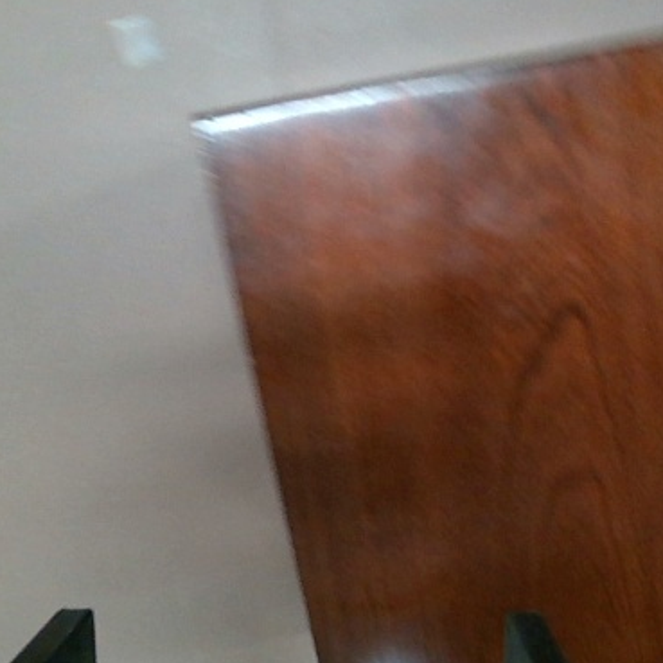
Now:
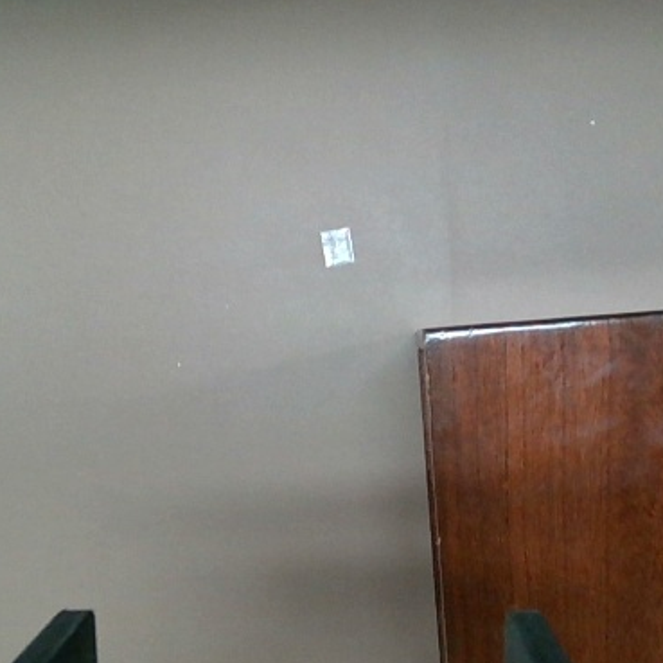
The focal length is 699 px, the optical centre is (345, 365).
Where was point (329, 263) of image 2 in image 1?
[130, 61]
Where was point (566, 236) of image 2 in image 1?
[401, 3]
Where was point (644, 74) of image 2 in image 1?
out of view
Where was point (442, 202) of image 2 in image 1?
out of view
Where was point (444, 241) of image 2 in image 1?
[261, 22]
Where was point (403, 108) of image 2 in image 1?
out of view
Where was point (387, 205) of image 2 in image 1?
out of view
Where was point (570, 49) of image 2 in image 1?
out of view
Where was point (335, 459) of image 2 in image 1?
[173, 289]
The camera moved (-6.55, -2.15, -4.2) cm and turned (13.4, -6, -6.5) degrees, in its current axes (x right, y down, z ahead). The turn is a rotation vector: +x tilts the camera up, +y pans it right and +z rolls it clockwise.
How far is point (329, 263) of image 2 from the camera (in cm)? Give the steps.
Same point in image 1: (130, 61)
Lens distortion: small
Corrected for the turn = (130, 61) rotated by (-13.4, 6, 6.5) degrees = (244, 229)
Shift in x = 244 - 329 = -85 px
Pixels from centre = 244 - 345 = -101 px
Depth = (focal length * move right - pixels from centre * move ahead) / shift = (699 * (-6.55) - (-101) * (-4.2)) / (-85) = (-4578.45 - 424.2) / (-85) = -5002.65 / (-85) = 58.9 cm
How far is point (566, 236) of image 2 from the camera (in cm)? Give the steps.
Same point in image 1: (401, 3)
Lens distortion: small
Corrected for the turn = (401, 3) rotated by (-13.4, 6, 6.5) degrees = (497, 199)
Shift in x = 497 - 566 = -69 px
Pixels from centre = 497 - 345 = 152 px
Depth = (focal length * move right - pixels from centre * move ahead) / shift = (699 * (-6.55) - 152 * (-4.2)) / (-69) = (-4578.45 - (-638.4)) / (-69) = -3940.05 / (-69) = 57.1 cm
